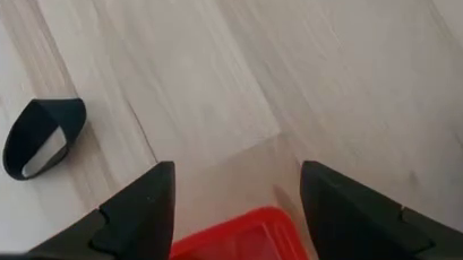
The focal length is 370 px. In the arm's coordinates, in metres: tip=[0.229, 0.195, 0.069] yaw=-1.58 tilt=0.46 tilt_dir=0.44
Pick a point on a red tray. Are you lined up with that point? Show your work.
Red tray: at (237, 247)
Spot straight below the gripper: (262, 159)
Error right in the image ≈ -0.013 m
Error up in the image ≈ -0.045 m
Image right, in the arm's axes = (cos(yaw), sin(yaw)) = (cos(-1.58), sin(-1.58)) = (-0.009, -1.000)
Image up, in the arm's axes = (-sin(yaw), cos(yaw)) = (1.000, -0.009)
Move = error right * image right + error up * image up = -0.013 * (-0.009, -1.000) + (-0.045) * (1.000, -0.009) = (-0.045, 0.013) m
Goal = tip + move = (0.229, 0.195) + (-0.045, 0.013) = (0.184, 0.208) m
Length of the move = sqrt((-0.045)^2 + 0.013^2) = 0.047 m
Lined up (within 0.02 m)? 0.047 >= 0.02, so no
